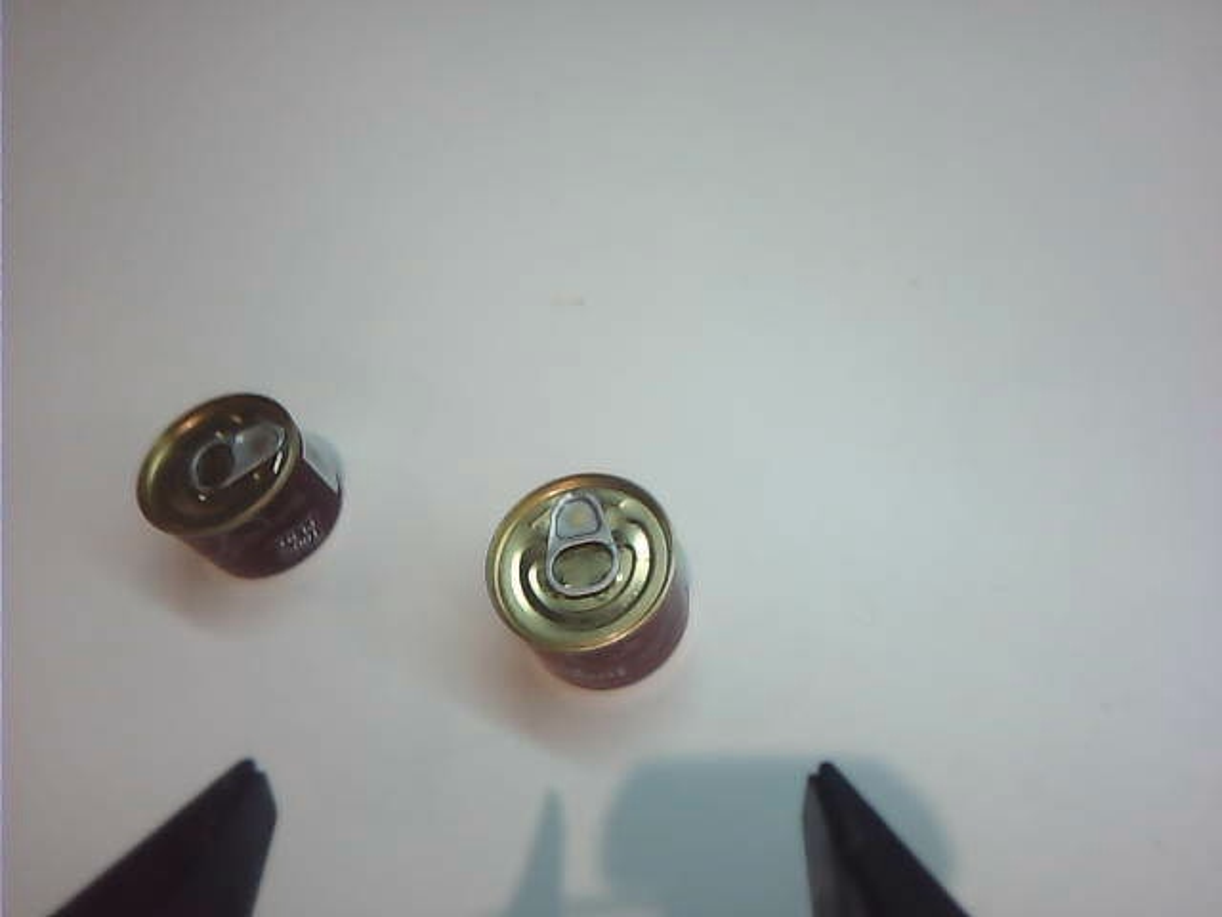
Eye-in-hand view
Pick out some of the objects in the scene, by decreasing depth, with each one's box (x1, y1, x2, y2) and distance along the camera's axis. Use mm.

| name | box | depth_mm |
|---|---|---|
| small metal can | [137, 394, 342, 577] | 283 |
| small metal can | [487, 474, 689, 688] | 243 |

